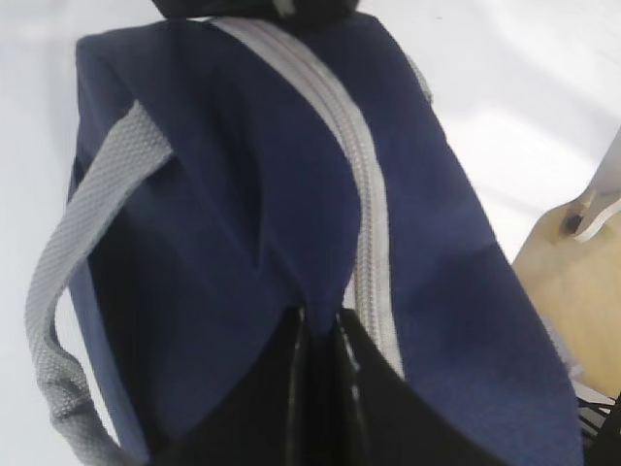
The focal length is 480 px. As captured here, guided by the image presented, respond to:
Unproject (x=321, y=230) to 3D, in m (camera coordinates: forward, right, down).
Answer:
(0.112, 0.003, 0.003)

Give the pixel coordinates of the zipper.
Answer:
(363, 193)

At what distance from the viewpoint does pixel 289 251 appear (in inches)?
4.34

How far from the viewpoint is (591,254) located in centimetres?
137.9

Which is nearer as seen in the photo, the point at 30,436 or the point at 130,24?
the point at 30,436

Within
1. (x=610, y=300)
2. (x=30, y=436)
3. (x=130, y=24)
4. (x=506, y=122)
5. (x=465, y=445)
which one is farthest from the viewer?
(x=610, y=300)

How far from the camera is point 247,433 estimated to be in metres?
0.068

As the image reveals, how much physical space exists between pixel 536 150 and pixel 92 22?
0.378 m

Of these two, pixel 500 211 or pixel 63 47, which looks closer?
pixel 63 47

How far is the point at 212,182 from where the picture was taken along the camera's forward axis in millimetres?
123

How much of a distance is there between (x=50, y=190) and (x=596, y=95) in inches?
18.78

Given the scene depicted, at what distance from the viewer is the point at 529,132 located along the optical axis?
432 mm

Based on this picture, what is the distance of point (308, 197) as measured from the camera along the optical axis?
11.4 centimetres

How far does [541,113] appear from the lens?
0.439 metres

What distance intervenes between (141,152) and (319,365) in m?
0.072

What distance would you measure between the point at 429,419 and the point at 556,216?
1469mm

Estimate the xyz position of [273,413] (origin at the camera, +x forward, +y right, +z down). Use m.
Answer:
(0.073, -0.006, 0.030)

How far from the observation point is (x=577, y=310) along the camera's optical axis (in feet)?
4.398
